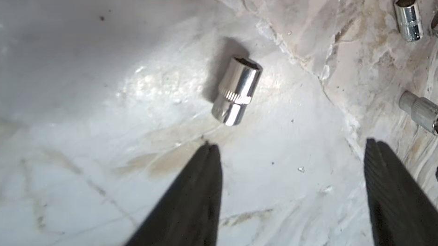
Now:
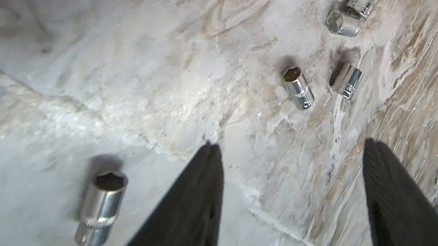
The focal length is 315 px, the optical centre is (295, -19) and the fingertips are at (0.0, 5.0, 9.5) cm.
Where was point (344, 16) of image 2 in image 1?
out of view
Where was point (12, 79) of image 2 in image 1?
out of view
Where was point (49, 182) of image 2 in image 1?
[193, 51]
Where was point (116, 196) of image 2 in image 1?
[254, 76]
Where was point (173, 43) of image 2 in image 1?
out of view
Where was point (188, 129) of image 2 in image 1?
[310, 34]
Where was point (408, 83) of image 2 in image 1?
out of view
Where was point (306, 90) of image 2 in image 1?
[417, 21]
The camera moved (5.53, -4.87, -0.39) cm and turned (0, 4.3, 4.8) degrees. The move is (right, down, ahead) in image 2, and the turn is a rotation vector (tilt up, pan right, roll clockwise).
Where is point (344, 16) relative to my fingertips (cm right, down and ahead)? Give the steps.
Same point in image 1: out of view, so can't triangulate
Depth: about 21.1 cm
Right of the camera = (x - centre x) * depth / focal length = (344 - 295) * 21.1 / 315 = 3.3 cm
Down from the camera = (y - centre y) * depth / focal length = (16 - (-19)) * 21.1 / 315 = 2.3 cm
From the fingertips = (right, down, depth) - fingertips = (3.3, 2.3, 21.1) - (0.0, 5.0, 9.5) = (3.3, -2.7, 11.6) cm
If I closed now, would that point be between the fingertips? no
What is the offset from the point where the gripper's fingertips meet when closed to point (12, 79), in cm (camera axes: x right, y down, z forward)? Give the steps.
Same point in image 1: out of view, so can't triangulate
Depth: about 12.3 cm
Right of the camera: about -11.1 cm
Down from the camera: about 3.6 cm
From the fingertips = (right, down, depth) - fingertips = (-11.1, 3.6, 12.3) - (0.0, 5.0, 9.5) = (-11.1, -1.4, 2.8) cm
If I closed now, would that point be between the fingertips? no
